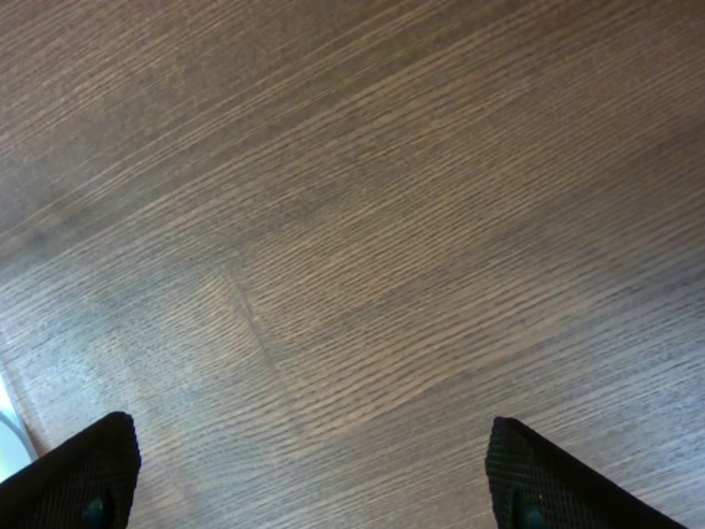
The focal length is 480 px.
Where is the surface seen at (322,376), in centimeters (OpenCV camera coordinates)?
(-1.5, 5.5, 23.4)

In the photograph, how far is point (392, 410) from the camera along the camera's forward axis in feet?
0.765

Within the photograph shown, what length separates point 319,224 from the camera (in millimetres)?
230

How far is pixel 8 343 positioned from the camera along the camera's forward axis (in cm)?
23.9

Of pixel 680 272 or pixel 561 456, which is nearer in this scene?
pixel 561 456

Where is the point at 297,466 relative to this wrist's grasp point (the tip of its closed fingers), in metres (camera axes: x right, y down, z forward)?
(-0.019, 0.066, 0.142)

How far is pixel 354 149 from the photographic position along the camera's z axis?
227 millimetres

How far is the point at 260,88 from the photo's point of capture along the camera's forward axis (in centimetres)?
22.7

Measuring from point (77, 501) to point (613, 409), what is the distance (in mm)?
230

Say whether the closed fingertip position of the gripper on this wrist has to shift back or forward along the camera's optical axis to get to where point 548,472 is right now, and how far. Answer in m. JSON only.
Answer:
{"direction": "back", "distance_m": 0.020}

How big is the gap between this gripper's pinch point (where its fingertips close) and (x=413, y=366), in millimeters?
143

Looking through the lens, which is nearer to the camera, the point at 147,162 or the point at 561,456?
the point at 561,456

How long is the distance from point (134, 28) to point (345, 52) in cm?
10.7

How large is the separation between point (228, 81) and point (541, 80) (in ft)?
0.479

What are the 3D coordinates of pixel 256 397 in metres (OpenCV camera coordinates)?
(-0.049, 0.067, 0.235)

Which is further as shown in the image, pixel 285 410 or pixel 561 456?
pixel 285 410

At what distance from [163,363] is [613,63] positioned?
25.5 centimetres

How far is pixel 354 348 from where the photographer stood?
9.14 inches

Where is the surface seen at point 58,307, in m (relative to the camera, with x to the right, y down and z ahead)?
(-0.155, 0.023, 0.237)

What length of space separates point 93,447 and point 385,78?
20.0cm

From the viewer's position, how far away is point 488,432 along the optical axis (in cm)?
23.2

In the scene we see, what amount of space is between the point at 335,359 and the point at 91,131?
0.169 m

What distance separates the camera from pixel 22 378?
24.0cm

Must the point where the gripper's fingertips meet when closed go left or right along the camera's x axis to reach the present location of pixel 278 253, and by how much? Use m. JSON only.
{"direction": "left", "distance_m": 0.028}

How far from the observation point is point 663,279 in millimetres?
225
